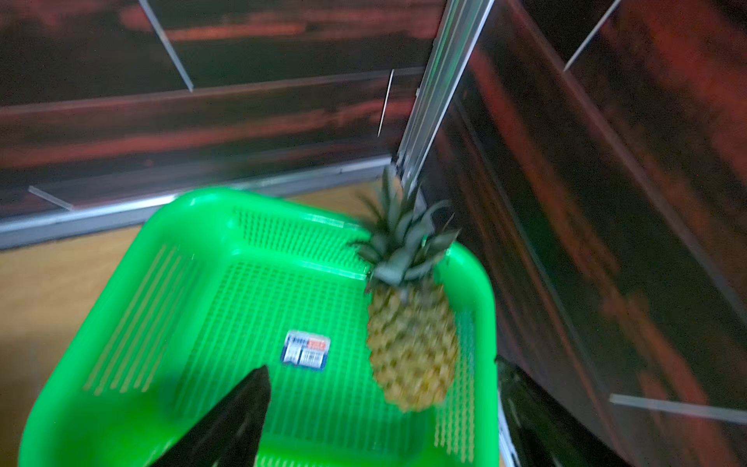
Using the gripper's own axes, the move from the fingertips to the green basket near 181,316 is 23.2 cm left, 12.7 cm down and 16.4 cm forward.
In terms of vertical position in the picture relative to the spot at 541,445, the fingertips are further up.
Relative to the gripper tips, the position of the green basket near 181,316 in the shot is higher.
